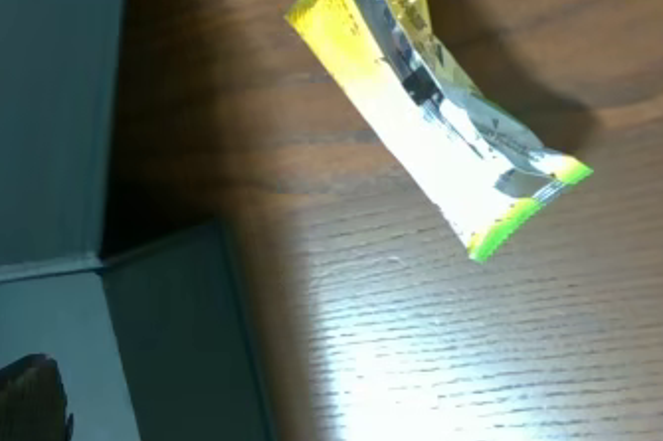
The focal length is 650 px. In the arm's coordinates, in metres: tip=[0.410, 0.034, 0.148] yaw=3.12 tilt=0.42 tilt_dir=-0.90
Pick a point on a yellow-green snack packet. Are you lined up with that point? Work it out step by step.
Yellow-green snack packet: at (487, 173)
Spot straight below the gripper: (473, 225)
Error right in the image ≈ 0.006 m
Error up in the image ≈ 0.020 m
Image right, in the arm's axes = (cos(yaw), sin(yaw)) = (cos(3.12), sin(3.12)) = (-1.000, 0.022)
Image up, in the arm's axes = (-sin(yaw), cos(yaw)) = (-0.022, -1.000)
Move = error right · image right + error up · image up = 0.006 · (-1.000, 0.022) + 0.020 · (-0.022, -1.000) = (-0.006, -0.020) m
New position = tip + move = (0.410, 0.034) + (-0.006, -0.020) = (0.404, 0.014) m
Length of the move = √((-0.006)² + (-0.020)²) = 0.021 m
Lined up (within 0.02 m)? 0.021 ≥ 0.02, so no
